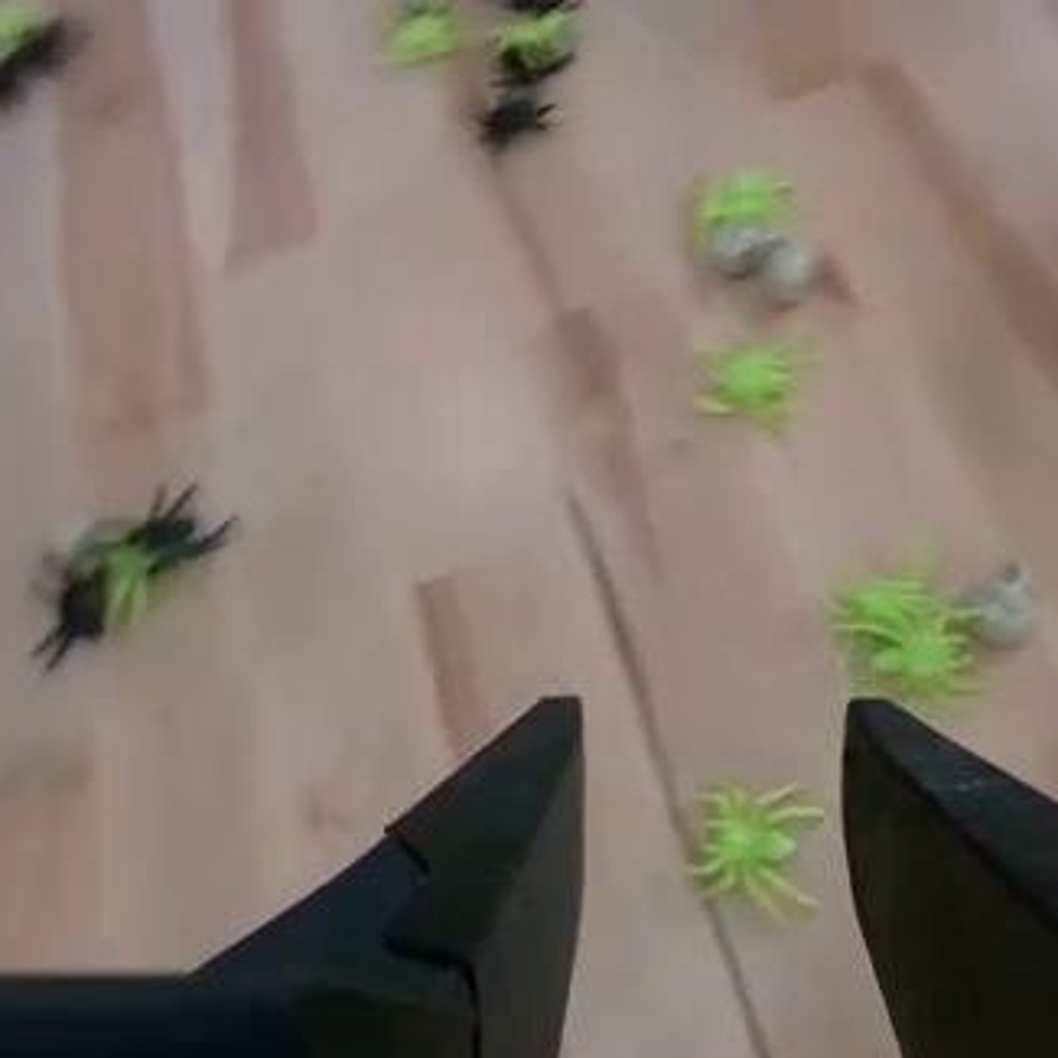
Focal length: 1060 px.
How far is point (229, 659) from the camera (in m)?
0.262
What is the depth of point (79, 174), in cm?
35.6
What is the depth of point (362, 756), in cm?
24.4
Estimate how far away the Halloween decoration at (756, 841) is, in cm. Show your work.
Physical span ~ 2.3 cm
Edge pixels: (753, 905), (759, 791)
Span in the image = sqrt((759 - 753)**2 + (905 - 791)**2) = 114 px
Depth = focal length * physical span / span in the image = 1060 * 2.3 / 114 = 21.4 cm
